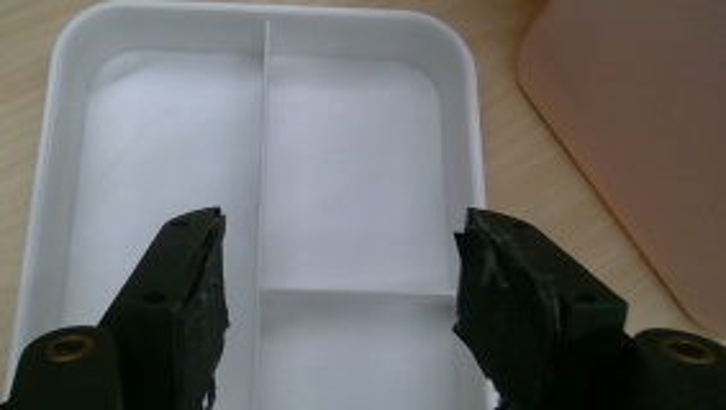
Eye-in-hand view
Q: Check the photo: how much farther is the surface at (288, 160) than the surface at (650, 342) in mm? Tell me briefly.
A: Around 151 millimeters deeper.
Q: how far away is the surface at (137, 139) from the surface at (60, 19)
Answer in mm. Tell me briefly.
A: About 68 millimeters, straight-line.
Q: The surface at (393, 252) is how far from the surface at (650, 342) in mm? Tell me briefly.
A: The distance is about 149 millimeters.
